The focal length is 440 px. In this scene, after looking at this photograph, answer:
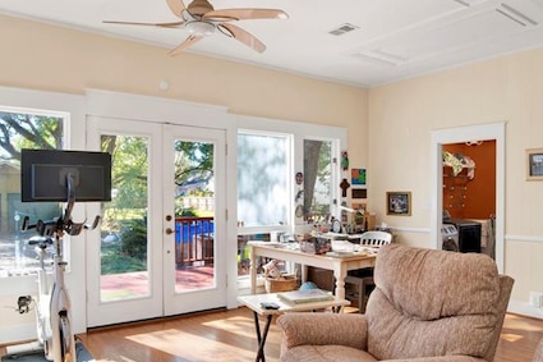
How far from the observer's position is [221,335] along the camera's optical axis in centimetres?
404

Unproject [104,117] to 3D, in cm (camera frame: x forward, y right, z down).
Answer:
(425, -160, -61)

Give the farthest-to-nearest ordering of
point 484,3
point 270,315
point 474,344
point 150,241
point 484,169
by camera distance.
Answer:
point 484,169 → point 150,241 → point 484,3 → point 270,315 → point 474,344

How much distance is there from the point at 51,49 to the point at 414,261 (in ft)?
11.8

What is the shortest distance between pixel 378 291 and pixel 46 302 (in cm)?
263

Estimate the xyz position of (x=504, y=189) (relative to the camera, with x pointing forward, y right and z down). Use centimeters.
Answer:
(494, 258, 10)

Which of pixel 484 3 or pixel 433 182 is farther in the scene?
pixel 433 182

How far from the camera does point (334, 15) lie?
3974 millimetres

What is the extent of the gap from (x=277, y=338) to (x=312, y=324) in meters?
1.74

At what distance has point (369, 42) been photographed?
15.2ft

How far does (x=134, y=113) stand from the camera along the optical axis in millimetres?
4417

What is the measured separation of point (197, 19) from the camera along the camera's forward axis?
305cm

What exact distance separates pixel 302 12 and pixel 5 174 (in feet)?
9.56

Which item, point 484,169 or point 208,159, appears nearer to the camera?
point 208,159

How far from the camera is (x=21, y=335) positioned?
3788 mm

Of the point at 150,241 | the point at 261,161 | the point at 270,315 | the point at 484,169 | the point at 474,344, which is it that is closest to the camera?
the point at 474,344

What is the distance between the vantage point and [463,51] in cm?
491

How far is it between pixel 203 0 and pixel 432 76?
3.64 metres

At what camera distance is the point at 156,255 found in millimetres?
4509

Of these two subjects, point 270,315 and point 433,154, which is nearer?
point 270,315

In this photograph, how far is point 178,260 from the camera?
4.71 m

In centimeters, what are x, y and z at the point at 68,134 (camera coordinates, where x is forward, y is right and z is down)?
(409, -188, -42)

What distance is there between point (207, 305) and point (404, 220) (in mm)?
2863
